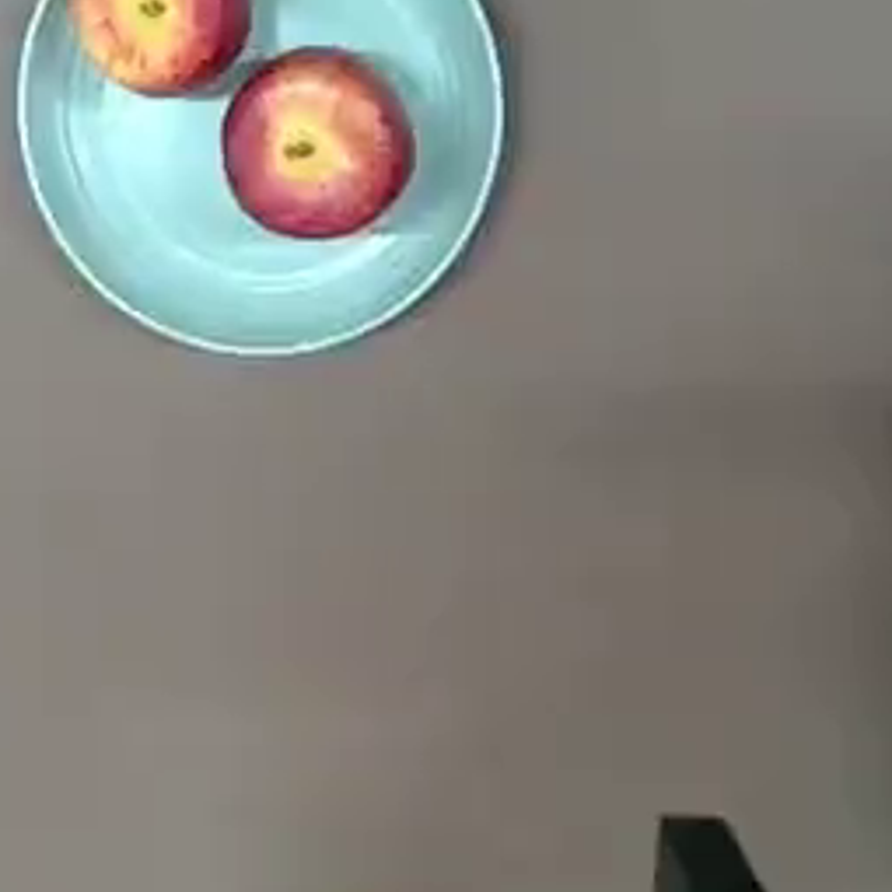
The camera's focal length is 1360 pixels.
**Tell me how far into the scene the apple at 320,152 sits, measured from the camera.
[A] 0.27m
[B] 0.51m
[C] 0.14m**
B

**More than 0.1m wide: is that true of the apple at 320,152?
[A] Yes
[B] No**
B

